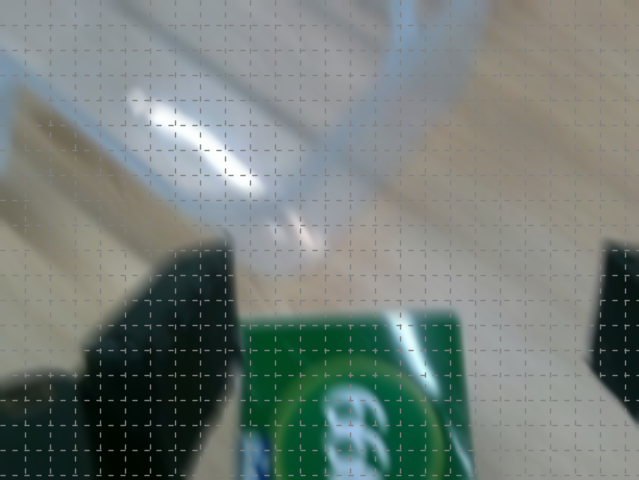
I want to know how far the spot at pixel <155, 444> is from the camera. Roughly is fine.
Roughly 71 mm from the viewpoint.

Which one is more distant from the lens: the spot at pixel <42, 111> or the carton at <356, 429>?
It's the spot at pixel <42, 111>.

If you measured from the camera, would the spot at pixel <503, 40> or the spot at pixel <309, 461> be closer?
The spot at pixel <309, 461> is nearer.

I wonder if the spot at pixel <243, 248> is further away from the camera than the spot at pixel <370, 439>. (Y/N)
Y.

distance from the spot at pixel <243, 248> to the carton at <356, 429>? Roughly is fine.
Somewhere around 130 mm.

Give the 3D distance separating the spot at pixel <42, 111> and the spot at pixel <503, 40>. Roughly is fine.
Just about 268 mm.

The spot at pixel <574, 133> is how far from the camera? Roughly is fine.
Around 281 mm.

